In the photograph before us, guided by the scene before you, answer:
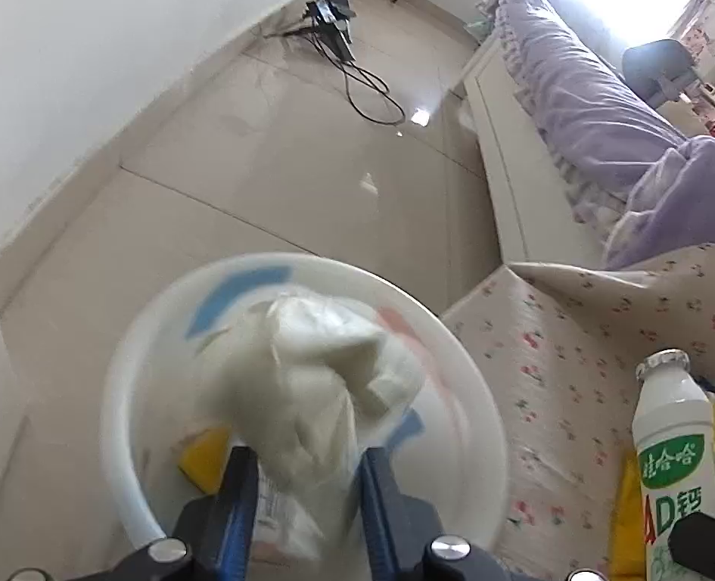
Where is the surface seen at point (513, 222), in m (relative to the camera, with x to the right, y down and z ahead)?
(0.314, -0.141, 0.897)

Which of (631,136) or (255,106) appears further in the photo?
(255,106)

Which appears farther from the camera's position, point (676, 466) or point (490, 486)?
point (490, 486)

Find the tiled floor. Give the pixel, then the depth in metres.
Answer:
(253, 160), 0.786 metres

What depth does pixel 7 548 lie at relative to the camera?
0.283 metres

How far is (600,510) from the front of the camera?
9.06 inches

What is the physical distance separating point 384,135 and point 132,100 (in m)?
0.659

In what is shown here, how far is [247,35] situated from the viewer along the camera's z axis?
0.993m

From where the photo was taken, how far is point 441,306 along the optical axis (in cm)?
79.7

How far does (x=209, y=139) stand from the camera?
0.766m

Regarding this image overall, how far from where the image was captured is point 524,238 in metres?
0.835

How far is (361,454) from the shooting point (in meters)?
0.112

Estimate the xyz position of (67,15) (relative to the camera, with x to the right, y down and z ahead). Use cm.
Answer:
(-24.8, -26.1, 30.6)

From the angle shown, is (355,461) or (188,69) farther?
(188,69)

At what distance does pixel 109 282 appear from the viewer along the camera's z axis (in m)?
0.510

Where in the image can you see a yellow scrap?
[203, 457]

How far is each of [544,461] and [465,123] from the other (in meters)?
1.410

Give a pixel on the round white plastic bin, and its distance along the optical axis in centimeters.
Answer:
(118, 400), 15.6 centimeters

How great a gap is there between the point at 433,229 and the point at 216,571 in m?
0.906

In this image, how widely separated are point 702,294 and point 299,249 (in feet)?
1.811
